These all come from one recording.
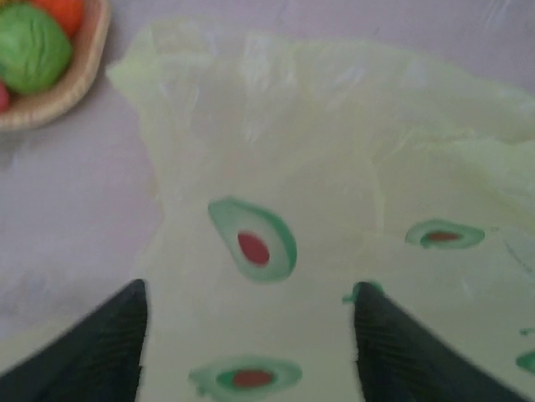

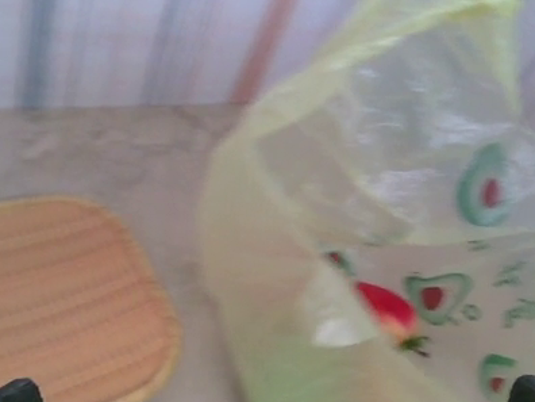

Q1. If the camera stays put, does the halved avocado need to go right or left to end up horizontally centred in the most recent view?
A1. left

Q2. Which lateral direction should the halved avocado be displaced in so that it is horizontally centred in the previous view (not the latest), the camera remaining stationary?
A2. left

